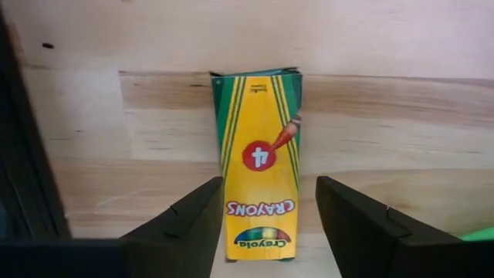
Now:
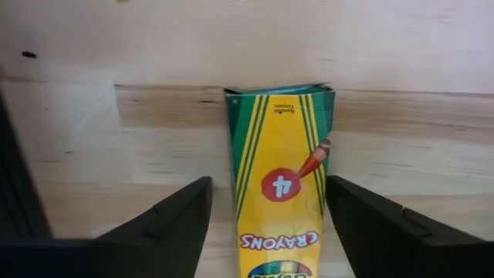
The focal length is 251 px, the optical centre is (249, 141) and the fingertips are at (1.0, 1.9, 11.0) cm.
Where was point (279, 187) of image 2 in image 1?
[258, 157]
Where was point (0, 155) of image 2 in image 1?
[22, 132]
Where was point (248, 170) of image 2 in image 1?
[231, 142]
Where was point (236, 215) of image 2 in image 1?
[222, 184]
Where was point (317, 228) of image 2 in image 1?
[293, 197]
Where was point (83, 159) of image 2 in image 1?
[91, 137]
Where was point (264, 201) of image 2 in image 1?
[245, 171]
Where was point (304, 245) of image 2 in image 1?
[282, 212]
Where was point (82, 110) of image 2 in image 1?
[91, 94]
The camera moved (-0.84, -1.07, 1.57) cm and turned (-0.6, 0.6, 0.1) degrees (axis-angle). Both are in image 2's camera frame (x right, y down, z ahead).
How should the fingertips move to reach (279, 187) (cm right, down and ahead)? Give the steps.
Match in image 1: (258, 157)
Lens distortion: small
With the camera's turn undone = (258, 157) rotated by (0.6, -0.6, -0.1) degrees = (255, 154)
Disparity in y = 154 - 187 = -33 px
Pixels from centre = 154 - 141 = 13 px
Depth = (focal length · move down - pixels from centre · move ahead) / disparity = (251 · (-1.07) - 13 · 1.57) / (-33) = (-268.57 - 20.41) / (-33) = -288.98 / (-33) = 8.8 cm
Right of the camera = (x - centre x) · depth / focal length = (279 - 249) · 8.8 / 251 = 1.1 cm
Down from the camera = (y - centre y) · depth / focal length = (187 - 141) · 8.8 / 251 = 1.6 cm
Offset = (right, down, depth) - fingertips = (1.1, 1.6, 8.8) - (1.0, 1.9, 11.0) = (0.1, -0.3, -2.2) cm
Would closing now pinch that exact spot? maybe
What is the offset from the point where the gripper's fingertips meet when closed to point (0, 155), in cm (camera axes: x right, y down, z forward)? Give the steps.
Match in image 1: (22, 132)
Lens distortion: small
With the camera's turn undone = (22, 132) rotated by (0.6, -0.6, -0.1) degrees = (17, 130)
Disparity in y = 130 - 155 = -25 px
Pixels from centre = 130 - 141 = -11 px
Depth = (focal length · move down - pixels from centre · move ahead) / disparity = (251 · (-1.07) - (-11) · 1.57) / (-25) = (-268.57 - (-17.27)) / (-25) = -251.3 / (-25) = 10.1 cm
Right of the camera = (x - centre x) · depth / focal length = (0 - 249) · 10.1 / 251 = -10.0 cm
Down from the camera = (y - centre y) · depth / focal length = (155 - 141) · 10.1 / 251 = 0.6 cm
Offset = (right, down, depth) - fingertips = (-10.0, 0.6, 10.1) - (1.0, 1.9, 11.0) = (-11.0, -1.3, -0.9) cm
Would closing now pinch that exact spot? no
